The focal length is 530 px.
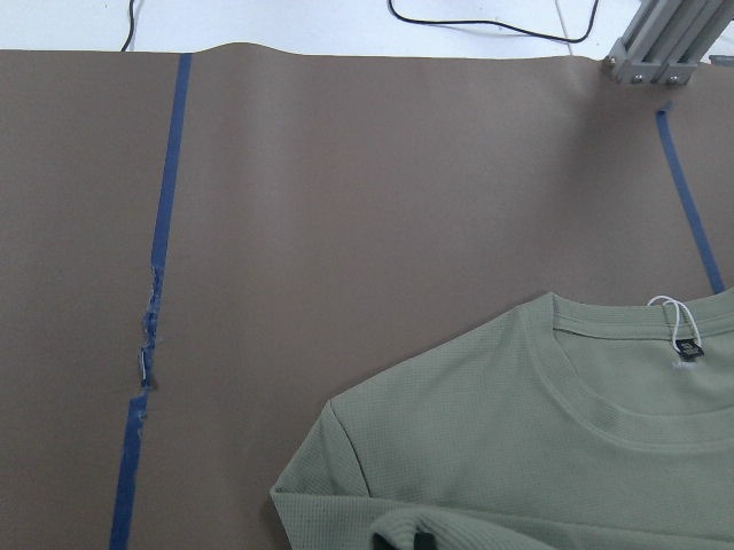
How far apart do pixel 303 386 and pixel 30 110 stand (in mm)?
308

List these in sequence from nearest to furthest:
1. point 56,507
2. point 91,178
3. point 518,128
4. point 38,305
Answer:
point 56,507, point 38,305, point 91,178, point 518,128

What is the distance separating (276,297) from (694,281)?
0.30m

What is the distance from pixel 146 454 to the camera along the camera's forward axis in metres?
0.31

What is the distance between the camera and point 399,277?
14.64 inches

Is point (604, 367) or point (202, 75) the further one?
point (202, 75)

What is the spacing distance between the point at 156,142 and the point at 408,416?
277 mm

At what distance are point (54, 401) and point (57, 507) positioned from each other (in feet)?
0.20

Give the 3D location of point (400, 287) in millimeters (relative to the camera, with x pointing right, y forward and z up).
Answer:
(23, 369, -6)

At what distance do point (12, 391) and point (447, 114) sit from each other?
1.202ft

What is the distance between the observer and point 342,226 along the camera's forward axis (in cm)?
38.7

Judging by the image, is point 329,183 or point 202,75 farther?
point 202,75

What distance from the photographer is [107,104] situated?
420 mm

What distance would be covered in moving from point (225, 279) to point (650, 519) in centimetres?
30.2

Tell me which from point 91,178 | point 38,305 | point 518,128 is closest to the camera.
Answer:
point 38,305

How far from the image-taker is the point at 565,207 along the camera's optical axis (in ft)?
1.33

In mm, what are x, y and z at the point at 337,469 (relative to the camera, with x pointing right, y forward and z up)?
(-18, 314, -112)

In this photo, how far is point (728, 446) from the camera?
33.3cm

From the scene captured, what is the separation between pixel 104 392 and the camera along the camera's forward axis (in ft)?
1.07

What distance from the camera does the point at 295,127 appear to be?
422mm

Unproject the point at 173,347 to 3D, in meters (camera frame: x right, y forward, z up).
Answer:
(-0.123, 0.340, -0.044)

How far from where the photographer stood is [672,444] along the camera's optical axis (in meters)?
0.33

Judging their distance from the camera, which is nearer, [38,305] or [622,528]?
[622,528]
